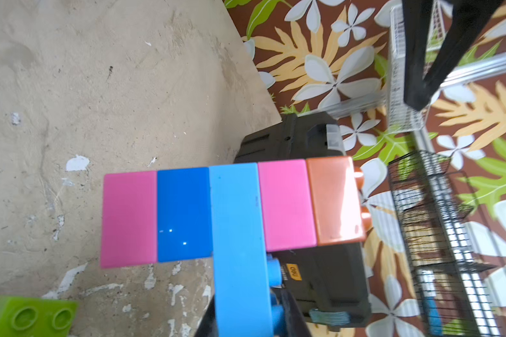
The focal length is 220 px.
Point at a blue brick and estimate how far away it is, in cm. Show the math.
Position in the image: (184, 204)
Opposite edges: (157, 215), (210, 213)
Size in pixels = √((210 - 157)² + (215 - 213)²) = 53 px
Physical size ≈ 1.9 cm
Depth = focal length × physical size / size in pixels = 220 × 1.9 / 53 = 7.9 cm
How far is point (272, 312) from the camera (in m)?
0.078
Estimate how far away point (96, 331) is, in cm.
16.4
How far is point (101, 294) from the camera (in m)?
0.171
